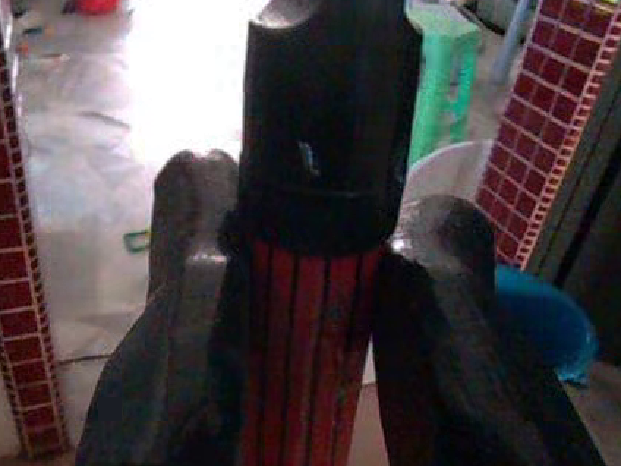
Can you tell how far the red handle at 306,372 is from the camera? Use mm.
approx. 91 mm

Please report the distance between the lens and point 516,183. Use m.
approx. 1.14 m

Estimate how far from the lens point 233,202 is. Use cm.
approx. 9 cm

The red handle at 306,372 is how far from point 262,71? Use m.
approx. 0.05 m

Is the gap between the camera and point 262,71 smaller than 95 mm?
yes

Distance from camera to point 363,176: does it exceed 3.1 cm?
yes

